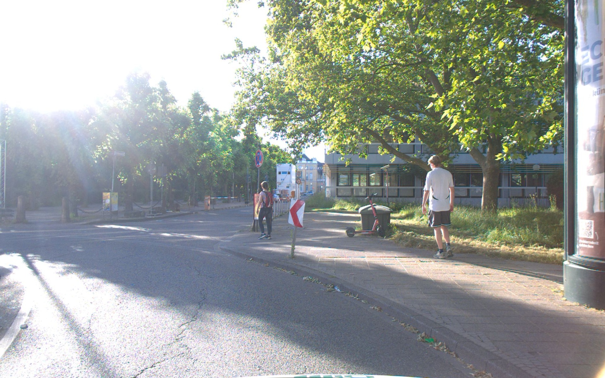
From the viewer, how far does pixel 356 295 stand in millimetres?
7126

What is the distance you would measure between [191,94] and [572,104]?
142 ft

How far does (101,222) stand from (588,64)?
2251 cm

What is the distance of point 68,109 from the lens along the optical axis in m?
23.5

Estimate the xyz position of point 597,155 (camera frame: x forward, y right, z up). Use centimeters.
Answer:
(604, 345, 34)

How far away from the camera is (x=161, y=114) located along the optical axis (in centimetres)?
3382

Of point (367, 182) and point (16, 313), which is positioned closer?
point (16, 313)

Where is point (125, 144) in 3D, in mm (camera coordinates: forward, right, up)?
(30849, -11019, 2394)

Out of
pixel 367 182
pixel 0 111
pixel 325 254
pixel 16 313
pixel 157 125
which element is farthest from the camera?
pixel 367 182

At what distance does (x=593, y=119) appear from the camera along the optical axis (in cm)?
605

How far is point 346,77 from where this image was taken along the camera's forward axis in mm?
28899

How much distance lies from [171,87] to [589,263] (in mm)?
38454

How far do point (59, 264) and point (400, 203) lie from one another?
2976 centimetres

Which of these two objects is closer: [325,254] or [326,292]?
[326,292]

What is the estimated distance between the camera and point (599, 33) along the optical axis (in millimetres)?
5999

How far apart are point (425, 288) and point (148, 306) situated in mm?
3745

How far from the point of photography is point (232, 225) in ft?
74.0

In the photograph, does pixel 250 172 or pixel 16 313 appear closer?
pixel 16 313

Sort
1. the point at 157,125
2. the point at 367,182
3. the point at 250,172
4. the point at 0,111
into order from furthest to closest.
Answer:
the point at 250,172 → the point at 367,182 → the point at 157,125 → the point at 0,111

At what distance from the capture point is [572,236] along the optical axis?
6366 mm

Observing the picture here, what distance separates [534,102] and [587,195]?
2054 millimetres

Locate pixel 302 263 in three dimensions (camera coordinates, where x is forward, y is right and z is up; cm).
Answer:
(938, -8, -136)

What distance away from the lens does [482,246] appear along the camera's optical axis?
1146 centimetres
